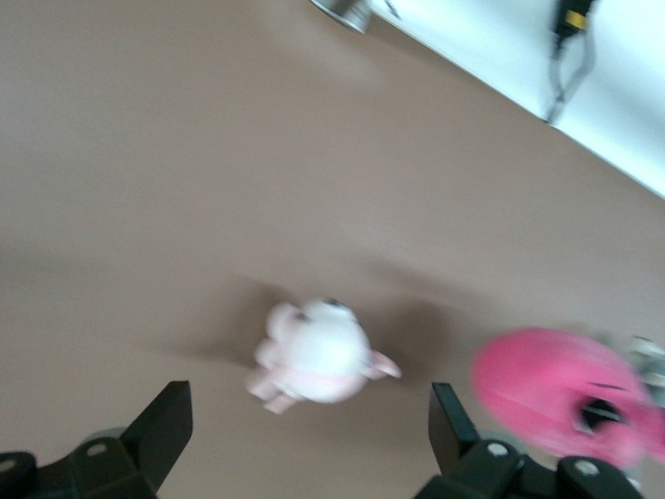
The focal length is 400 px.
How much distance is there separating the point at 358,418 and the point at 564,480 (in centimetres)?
57.2

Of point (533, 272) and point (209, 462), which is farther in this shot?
point (533, 272)

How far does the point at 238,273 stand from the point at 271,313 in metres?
0.07

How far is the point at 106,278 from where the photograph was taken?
1.571 feet

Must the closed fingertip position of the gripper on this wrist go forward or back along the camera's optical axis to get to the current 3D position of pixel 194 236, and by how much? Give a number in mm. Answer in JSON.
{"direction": "forward", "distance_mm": 346}

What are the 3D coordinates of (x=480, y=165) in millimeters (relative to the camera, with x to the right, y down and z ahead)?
(239, -145, 662)

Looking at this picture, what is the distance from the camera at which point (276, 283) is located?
55.6 centimetres

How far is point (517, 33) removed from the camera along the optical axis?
582mm

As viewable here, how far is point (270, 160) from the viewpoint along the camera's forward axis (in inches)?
21.04

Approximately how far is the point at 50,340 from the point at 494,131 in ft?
2.29

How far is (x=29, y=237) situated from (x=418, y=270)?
0.51 meters

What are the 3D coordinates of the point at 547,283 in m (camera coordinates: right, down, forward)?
(0.393, 0.054, 0.745)

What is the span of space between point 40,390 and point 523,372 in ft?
1.81

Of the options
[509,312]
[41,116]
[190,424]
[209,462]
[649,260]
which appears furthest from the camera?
[649,260]

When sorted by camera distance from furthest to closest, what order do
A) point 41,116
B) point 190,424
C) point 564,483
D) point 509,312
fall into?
point 509,312 → point 41,116 → point 190,424 → point 564,483

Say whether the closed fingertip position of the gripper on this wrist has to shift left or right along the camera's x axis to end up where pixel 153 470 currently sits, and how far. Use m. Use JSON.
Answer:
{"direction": "left", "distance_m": 0.045}

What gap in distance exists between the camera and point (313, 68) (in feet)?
1.78

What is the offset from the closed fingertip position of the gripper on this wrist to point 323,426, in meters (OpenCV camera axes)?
(-0.008, 0.199, 0.443)

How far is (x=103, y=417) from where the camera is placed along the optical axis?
49.5 cm

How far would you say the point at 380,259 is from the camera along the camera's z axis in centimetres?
61.2

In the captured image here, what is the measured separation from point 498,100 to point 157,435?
70.2cm

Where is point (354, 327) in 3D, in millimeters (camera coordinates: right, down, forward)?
(21, 82, 448)

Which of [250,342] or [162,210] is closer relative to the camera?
[162,210]

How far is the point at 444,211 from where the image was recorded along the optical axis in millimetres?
644

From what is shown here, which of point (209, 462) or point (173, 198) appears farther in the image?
point (209, 462)

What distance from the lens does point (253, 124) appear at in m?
0.52

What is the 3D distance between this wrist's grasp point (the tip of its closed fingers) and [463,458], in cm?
7.3
